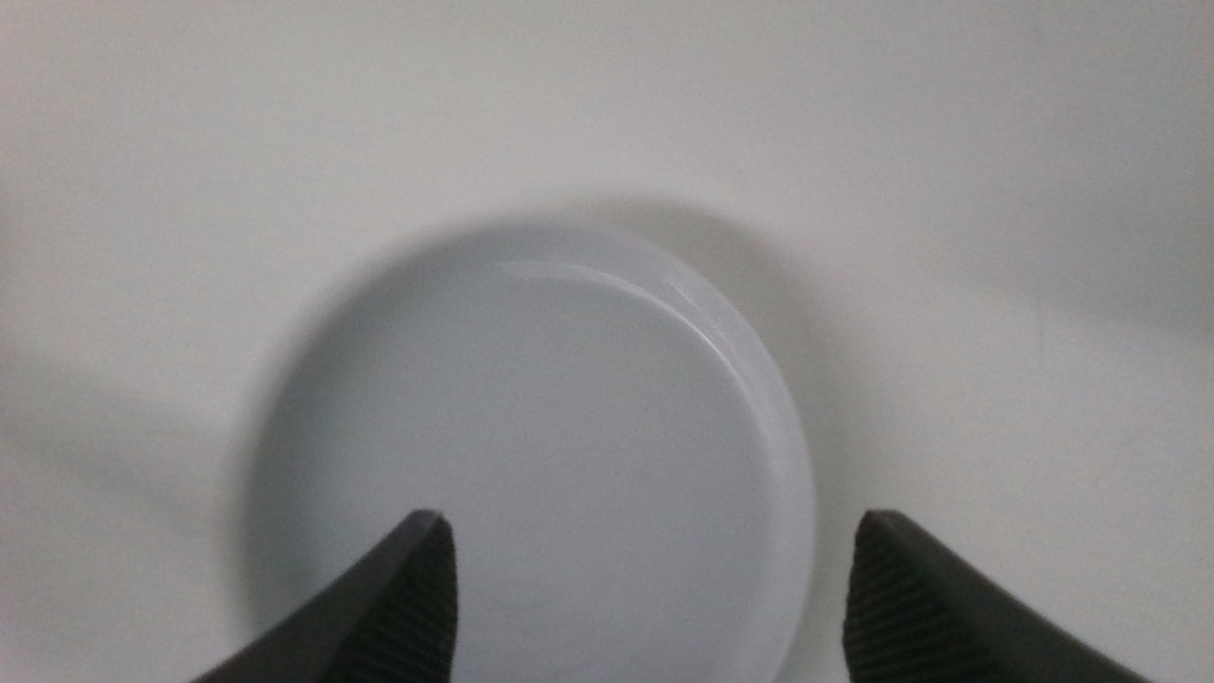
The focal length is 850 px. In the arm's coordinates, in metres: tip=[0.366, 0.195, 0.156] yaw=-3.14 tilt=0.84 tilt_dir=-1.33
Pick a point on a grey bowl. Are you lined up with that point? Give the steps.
Grey bowl: pixel (530, 456)
Going straight down, the gripper lands at: (751, 673)
Offset right in the picture ≈ -0.062 m
Offset up in the picture ≈ 0.062 m
Picture right, in the arm's axes = (cos(yaw), sin(yaw)) = (cos(-3.14), sin(-3.14)) = (-1.000, -0.002)
Picture up, in the arm's axes = (-sin(yaw), cos(yaw)) = (0.002, -1.000)
Move = offset right × picture right + offset up × picture up = -0.062 × (-1.000, -0.002) + 0.062 × (0.002, -1.000) = (0.062, -0.062) m
Goal = tip + move = (0.366, 0.195) + (0.062, -0.062) = (0.428, 0.133) m
Length of the move = √(0.062² + (-0.062)²) = 0.088 m
Lined up (within 0.02 m)? 0.088 ≥ 0.02, so no
